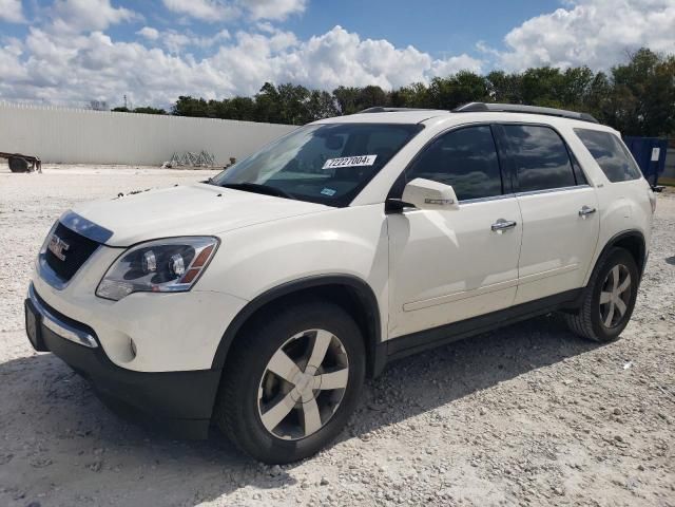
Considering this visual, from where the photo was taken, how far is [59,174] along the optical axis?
21203mm

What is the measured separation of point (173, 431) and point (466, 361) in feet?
7.97

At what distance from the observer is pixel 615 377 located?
417 cm

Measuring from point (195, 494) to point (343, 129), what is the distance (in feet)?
7.79

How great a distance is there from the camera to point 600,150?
4.59 meters

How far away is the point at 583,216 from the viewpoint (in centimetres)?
417

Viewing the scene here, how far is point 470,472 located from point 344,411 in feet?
2.32

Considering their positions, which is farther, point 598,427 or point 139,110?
point 139,110

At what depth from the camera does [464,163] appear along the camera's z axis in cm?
359

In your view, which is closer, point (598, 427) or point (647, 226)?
point (598, 427)

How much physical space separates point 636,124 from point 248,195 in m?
43.0

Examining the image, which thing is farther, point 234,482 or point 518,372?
point 518,372

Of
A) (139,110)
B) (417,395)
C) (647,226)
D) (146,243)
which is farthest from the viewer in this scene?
(139,110)

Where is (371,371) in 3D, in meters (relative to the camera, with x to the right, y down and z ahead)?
(0.19, 0.65, 3.20)

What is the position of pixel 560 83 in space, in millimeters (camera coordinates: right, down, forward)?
(19761, -14996, 51531)

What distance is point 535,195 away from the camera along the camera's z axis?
3.88m

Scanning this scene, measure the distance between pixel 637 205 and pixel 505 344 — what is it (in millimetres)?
1557

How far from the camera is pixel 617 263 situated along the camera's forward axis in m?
4.64

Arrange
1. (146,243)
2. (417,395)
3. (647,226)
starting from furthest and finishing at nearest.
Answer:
(647,226), (417,395), (146,243)

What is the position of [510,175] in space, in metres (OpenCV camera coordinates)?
(1.13, -0.51, 3.80)

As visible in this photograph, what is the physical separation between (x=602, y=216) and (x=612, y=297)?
2.59ft

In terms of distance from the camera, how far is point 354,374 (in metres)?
3.05

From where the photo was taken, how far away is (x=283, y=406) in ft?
9.21
